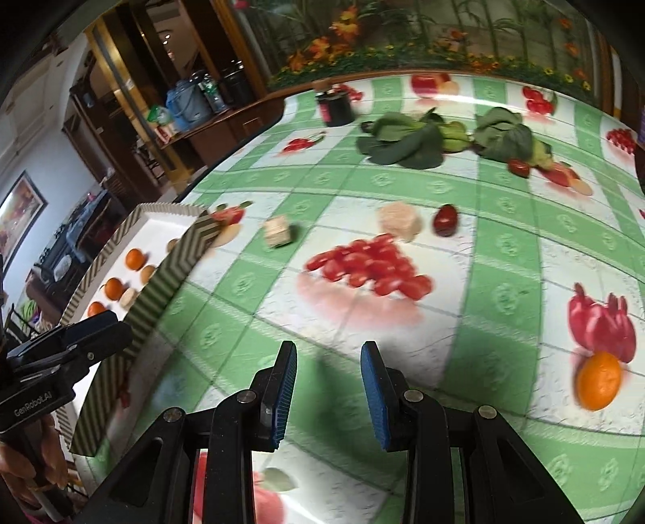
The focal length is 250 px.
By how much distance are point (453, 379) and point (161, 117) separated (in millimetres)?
2121

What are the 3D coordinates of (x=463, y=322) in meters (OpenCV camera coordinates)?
(0.084, 0.022, 0.132)

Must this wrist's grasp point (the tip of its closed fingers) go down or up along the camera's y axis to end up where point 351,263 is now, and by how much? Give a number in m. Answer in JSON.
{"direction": "up", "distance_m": 0.054}

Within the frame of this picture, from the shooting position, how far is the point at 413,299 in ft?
0.497

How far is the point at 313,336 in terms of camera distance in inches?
6.23

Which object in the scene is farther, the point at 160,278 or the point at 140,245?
the point at 140,245

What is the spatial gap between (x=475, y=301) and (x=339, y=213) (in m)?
0.141

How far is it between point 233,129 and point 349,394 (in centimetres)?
151.9

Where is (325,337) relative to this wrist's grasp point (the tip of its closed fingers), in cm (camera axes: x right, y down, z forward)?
(0.0, -0.4, 2.6)

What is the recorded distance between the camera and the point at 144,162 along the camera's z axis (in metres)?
3.025

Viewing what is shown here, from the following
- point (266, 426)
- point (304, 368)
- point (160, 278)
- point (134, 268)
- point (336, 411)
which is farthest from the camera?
point (134, 268)

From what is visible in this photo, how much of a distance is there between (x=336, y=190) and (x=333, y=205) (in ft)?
0.089

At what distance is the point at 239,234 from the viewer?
0.821ft

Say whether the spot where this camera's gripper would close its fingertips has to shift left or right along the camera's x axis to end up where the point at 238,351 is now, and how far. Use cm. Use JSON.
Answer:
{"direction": "left", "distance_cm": 6.3}

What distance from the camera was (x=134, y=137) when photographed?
265.5 cm

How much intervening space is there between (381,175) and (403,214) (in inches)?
3.60

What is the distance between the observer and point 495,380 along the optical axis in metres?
0.108

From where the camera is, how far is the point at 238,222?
26.6 centimetres

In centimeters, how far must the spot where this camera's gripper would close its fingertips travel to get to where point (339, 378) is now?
2.0

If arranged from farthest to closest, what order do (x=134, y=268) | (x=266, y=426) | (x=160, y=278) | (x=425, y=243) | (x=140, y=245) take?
(x=140, y=245), (x=134, y=268), (x=160, y=278), (x=425, y=243), (x=266, y=426)

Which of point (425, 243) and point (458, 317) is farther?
point (425, 243)

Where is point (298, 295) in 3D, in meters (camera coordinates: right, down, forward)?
(-0.019, 0.006, 0.180)

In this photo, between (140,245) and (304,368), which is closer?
(304,368)

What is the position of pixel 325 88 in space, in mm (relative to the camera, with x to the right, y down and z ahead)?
(2, -332, 317)

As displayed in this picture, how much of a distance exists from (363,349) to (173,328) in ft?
0.601

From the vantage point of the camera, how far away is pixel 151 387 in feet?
0.552

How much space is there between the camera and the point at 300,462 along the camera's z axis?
11.3 centimetres
